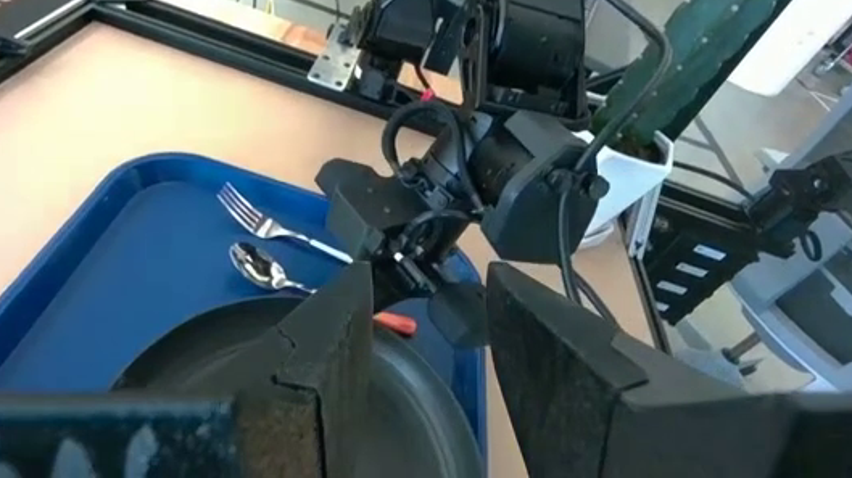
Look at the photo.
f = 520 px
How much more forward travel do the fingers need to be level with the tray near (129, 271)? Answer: 0.312 metres
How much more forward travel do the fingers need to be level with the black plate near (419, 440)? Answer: 0.207 metres
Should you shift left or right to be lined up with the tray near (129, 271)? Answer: Left
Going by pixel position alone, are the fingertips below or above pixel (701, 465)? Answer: Above
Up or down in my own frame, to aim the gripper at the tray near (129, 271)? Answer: Down
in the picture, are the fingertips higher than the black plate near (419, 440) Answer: Yes
